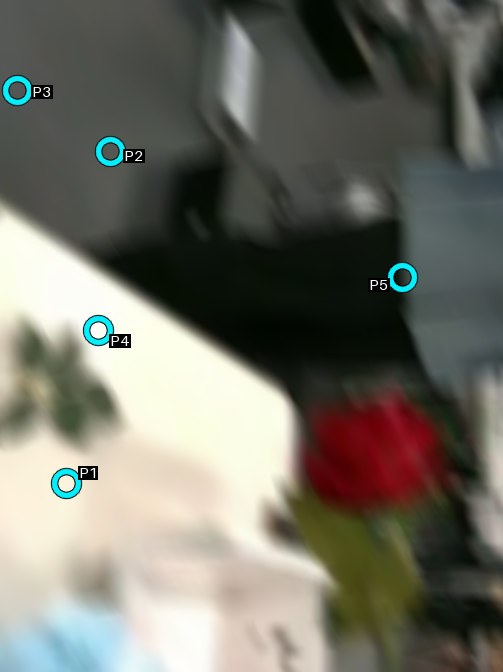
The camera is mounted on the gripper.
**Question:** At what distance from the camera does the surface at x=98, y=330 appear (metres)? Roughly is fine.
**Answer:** The depth is 0.7 meters.

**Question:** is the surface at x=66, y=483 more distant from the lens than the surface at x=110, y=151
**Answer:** Nope

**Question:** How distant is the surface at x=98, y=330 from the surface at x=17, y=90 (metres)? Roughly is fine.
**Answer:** They're about 1.3 meters apart.

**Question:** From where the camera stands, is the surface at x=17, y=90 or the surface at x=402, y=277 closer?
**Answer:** The surface at x=402, y=277, it seems.

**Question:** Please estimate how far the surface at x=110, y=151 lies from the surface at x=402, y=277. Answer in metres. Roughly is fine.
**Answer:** Around 1.1 meters, point to point.

